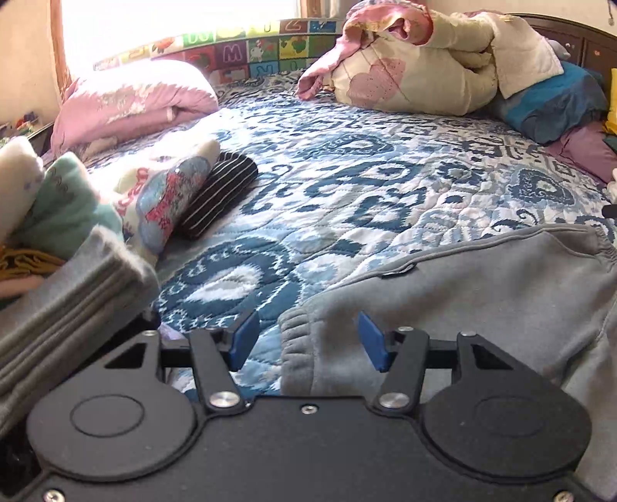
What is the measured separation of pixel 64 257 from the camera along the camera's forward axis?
0.694 feet

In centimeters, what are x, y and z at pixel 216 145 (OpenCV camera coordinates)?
(-13.3, -14.7, 37.4)

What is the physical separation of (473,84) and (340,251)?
799 mm

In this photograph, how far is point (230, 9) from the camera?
114.6cm

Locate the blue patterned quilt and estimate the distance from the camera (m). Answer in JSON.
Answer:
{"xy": [347, 185], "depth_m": 0.420}

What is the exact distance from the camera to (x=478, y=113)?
2.863 ft

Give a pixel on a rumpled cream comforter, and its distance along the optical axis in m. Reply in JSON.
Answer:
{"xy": [424, 62], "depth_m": 0.673}

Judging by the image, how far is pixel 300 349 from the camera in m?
0.187

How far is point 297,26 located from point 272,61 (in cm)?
25.9

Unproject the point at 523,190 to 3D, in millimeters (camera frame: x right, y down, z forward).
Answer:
(399, -109, 422)

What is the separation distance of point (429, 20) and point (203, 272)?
2.723ft

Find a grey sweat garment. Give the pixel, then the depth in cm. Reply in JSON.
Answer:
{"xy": [481, 293], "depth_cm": 24.1}

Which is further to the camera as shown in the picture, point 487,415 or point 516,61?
point 516,61

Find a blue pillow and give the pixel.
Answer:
[555,104]

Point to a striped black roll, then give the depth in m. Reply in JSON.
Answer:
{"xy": [219, 192], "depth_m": 0.380}

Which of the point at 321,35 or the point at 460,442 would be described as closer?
the point at 460,442

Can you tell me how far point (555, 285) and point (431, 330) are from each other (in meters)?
0.177

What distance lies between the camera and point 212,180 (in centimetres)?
38.2

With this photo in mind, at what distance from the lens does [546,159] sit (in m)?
0.558

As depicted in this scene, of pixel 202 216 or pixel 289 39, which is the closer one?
pixel 202 216

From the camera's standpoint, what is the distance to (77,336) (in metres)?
0.129

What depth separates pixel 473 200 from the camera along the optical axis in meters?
0.388
